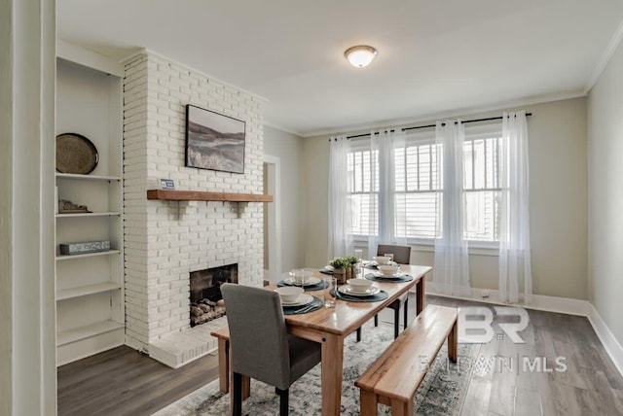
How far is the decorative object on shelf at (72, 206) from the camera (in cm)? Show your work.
Endpoints: (57, 212), (92, 212)
True span ≈ 30.3 cm
Span in the image = 92 - 57 = 35 px
Focal length ≈ 340 px
Distance from the camera = focal length × true span / span in the image = 340 × 30.3 / 35 = 294.3 cm
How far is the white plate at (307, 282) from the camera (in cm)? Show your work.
Endpoints: (282, 282), (321, 280)
True span ≈ 29.5 cm
Span in the image = √((321 - 282)² + (282 - 280)²) = 39 px
Distance from the camera = focal length × true span / span in the image = 340 × 29.5 / 39 = 257.2 cm
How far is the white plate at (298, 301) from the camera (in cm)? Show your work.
Endpoints: (281, 303), (313, 297)
True span ≈ 20.9 cm
Span in the image = √((313 - 281)² + (303 - 297)²) = 33 px
Distance from the camera = focal length × true span / span in the image = 340 × 20.9 / 33 = 215.3 cm
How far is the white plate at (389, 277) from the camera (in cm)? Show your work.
Endpoints: (371, 275), (406, 276)
True span ≈ 29.2 cm
Span in the image = √((406 - 371)² + (276 - 275)²) = 35 px
Distance from the camera = focal length × true span / span in the image = 340 × 29.2 / 35 = 283.7 cm
